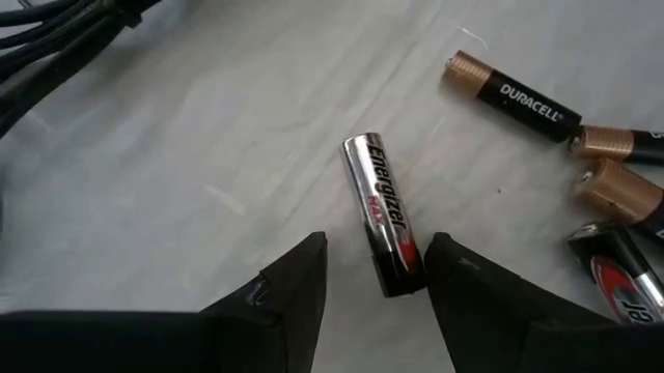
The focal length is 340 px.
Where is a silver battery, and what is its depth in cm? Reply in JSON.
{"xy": [384, 211], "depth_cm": 10.6}
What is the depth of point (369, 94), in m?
0.121
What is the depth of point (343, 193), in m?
0.119
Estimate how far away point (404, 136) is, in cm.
11.8
